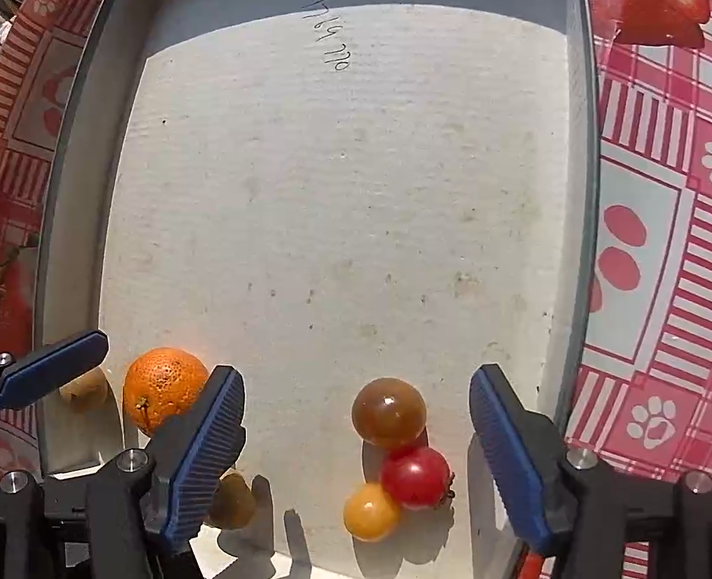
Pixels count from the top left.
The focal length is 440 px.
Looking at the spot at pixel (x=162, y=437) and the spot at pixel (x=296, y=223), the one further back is the spot at pixel (x=296, y=223).
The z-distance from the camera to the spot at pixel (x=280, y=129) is 157 millimetres.
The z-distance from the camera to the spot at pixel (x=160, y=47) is 180 millimetres.
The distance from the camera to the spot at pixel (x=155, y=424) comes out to 139 millimetres.
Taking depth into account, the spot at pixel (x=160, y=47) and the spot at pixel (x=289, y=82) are 87 millimetres apart.
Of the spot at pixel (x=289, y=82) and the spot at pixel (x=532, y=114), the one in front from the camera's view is the spot at pixel (x=532, y=114).
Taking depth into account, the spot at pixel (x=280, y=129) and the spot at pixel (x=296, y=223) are 38 millimetres apart.
